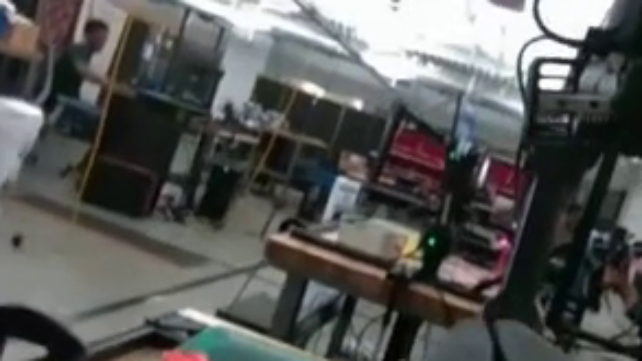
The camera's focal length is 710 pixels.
how much behind the surface at (452, 294) is the surface at (101, 191)
Answer:
392 cm
Compute the depth difference, the surface at (169, 99) minus the surface at (533, 276).
Answer:
502 cm
What's the range from the camera to the surface at (349, 90)?
Answer:
579 cm
